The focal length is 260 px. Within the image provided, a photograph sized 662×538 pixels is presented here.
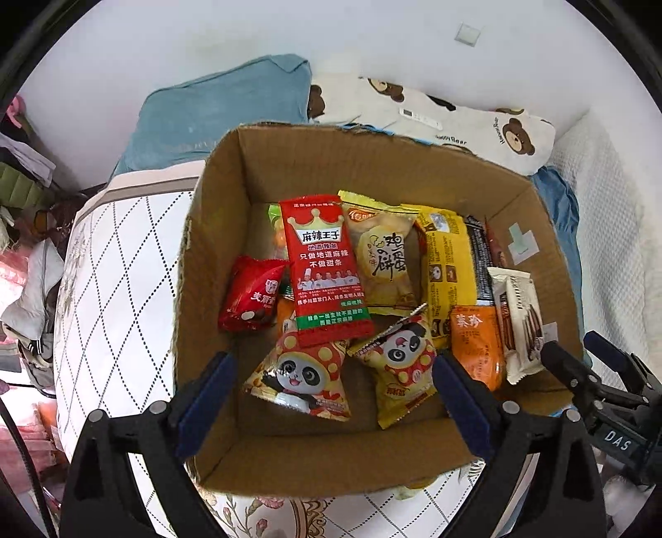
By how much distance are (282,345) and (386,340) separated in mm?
77

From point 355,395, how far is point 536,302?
20.1 centimetres

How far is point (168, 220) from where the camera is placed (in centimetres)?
22.9

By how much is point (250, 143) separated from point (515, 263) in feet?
0.964

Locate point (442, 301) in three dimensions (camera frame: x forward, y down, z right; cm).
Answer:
(20.8, 2.0, 9.8)

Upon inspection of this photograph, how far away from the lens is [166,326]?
20.4cm

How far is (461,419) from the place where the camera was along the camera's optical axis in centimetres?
7.6

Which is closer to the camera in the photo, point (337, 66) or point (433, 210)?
point (433, 210)

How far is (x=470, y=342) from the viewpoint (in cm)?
19.4

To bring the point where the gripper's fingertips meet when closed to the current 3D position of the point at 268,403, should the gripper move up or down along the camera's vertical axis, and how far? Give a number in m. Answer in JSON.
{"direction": "down", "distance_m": 0.066}

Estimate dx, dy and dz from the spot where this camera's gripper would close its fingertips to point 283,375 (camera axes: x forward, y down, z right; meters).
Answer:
(0.036, 0.032, -0.032)

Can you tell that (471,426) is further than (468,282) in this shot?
No

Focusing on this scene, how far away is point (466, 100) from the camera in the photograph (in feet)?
2.321

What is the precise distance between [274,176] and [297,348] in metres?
0.147

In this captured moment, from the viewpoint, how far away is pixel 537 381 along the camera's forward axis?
7.14 inches

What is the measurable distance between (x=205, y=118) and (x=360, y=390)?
2.902 ft

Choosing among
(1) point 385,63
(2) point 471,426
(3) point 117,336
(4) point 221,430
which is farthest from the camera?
(1) point 385,63

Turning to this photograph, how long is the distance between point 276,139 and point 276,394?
19.0 centimetres

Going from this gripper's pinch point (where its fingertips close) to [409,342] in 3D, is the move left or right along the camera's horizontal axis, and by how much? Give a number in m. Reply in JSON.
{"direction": "right", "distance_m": 0.062}

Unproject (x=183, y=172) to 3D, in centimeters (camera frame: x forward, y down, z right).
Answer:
(25.0, -12.6, -17.3)

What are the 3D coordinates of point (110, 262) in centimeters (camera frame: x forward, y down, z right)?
(21.1, -1.8, -24.8)

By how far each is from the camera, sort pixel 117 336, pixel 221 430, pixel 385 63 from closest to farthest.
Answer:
pixel 221 430 < pixel 117 336 < pixel 385 63

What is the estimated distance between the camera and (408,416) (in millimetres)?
199

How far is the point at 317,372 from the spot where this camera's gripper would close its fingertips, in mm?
49

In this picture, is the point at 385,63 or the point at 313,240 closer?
the point at 313,240

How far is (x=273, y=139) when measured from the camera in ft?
0.576

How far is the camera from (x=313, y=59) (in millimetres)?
643
